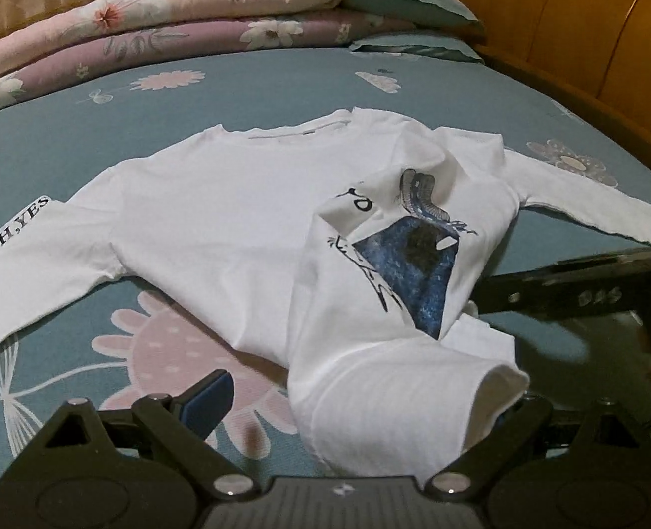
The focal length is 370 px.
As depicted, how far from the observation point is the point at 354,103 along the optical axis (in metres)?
0.511

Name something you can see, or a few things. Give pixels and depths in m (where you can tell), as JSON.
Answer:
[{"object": "wooden headboard", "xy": [619, 27]}, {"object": "blue floral bed sheet", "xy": [97, 101], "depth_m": 0.531}, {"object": "white long-sleeved shirt", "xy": [217, 220], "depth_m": 0.287}]

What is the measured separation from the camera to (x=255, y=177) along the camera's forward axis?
33.6 centimetres

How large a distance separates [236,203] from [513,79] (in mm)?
944

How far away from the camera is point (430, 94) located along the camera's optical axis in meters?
0.599

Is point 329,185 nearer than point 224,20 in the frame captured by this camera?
Yes

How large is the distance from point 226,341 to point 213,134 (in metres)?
0.280

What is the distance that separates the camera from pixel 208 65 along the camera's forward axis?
0.669 m

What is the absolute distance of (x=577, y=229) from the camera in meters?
0.333

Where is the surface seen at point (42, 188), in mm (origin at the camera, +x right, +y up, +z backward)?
(-319, 91, -324)

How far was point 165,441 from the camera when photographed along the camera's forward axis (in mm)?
72

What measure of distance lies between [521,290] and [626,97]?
2.626ft

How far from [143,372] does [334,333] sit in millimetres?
122

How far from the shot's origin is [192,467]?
0.064m

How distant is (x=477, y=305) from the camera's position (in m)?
0.204

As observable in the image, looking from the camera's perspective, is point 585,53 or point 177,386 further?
point 585,53

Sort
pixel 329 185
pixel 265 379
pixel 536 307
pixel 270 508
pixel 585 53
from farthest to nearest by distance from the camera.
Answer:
pixel 585 53, pixel 329 185, pixel 265 379, pixel 536 307, pixel 270 508

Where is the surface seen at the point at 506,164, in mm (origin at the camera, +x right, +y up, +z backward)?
(218, 125, -405)
